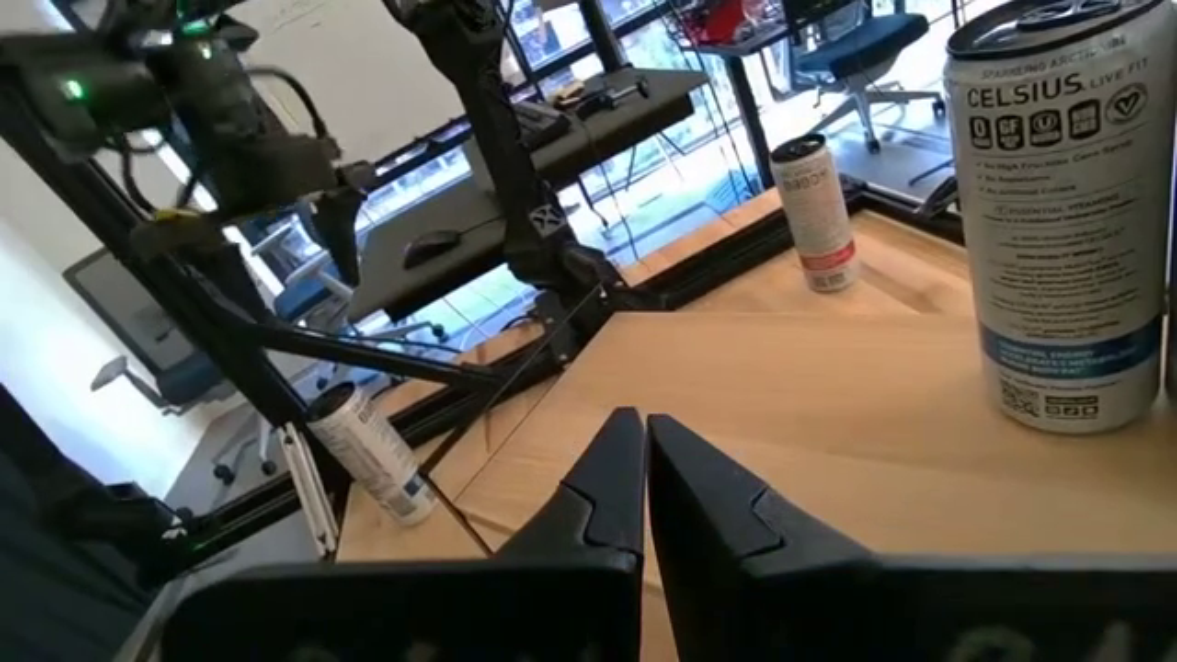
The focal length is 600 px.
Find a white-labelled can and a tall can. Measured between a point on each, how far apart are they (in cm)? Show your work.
White-labelled can: at (354, 431), depth ~ 56.1 cm
Tall can: at (1060, 65), depth ~ 16.1 cm
Difference in the image plane ~ 39.4 cm
Depth difference = 56.1 - 16.1 = 40.0 cm
Straight-line distance = sqrt(difference in the image plane**2 + depth difference**2) = sqrt(39.4**2 + 40.0**2) = 56.1 cm
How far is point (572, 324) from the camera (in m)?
0.729
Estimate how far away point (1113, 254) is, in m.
0.186
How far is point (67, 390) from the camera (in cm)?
255.4
